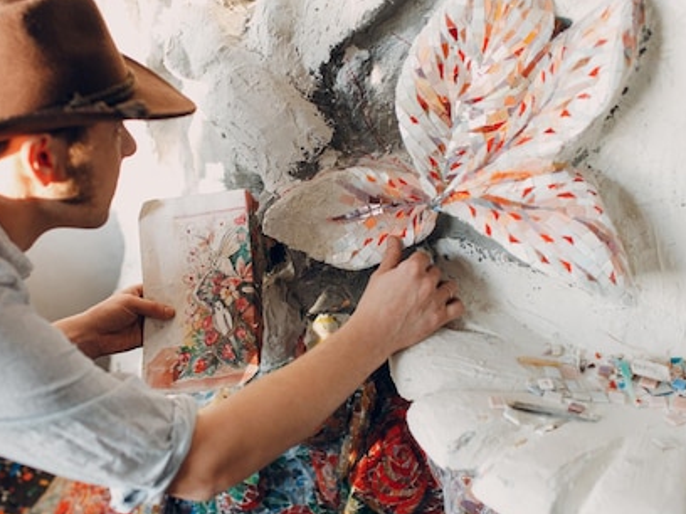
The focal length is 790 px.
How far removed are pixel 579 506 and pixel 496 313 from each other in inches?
14.6

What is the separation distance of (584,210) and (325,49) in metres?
0.41

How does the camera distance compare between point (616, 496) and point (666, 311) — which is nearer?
point (616, 496)

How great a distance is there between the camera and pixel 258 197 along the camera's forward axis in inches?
49.9

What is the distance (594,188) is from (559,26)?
7.7 inches

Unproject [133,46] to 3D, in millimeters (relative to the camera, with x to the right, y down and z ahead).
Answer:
(-386, -389, 1415)

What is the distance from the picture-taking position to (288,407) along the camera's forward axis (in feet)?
2.96

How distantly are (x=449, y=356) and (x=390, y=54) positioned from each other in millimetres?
412

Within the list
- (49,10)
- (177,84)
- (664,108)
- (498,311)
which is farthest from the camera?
(177,84)

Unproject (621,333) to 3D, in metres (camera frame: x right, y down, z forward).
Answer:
(0.35, 0.10, 1.03)

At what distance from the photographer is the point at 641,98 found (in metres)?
0.91

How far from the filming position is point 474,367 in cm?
100

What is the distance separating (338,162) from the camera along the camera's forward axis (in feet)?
3.81

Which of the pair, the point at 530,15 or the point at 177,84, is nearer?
the point at 530,15

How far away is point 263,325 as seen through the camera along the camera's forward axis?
115 cm

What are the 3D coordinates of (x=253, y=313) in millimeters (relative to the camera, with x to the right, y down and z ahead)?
(-128, 80, 1110)

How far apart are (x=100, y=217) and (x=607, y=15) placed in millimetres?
608

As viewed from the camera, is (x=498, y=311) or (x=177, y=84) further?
(x=177, y=84)

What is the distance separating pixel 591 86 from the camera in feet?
2.89

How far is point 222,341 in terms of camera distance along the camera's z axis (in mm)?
1086

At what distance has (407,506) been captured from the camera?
45.8 inches

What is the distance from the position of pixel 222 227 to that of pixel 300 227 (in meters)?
0.12

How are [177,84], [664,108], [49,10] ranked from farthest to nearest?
[177,84]
[664,108]
[49,10]
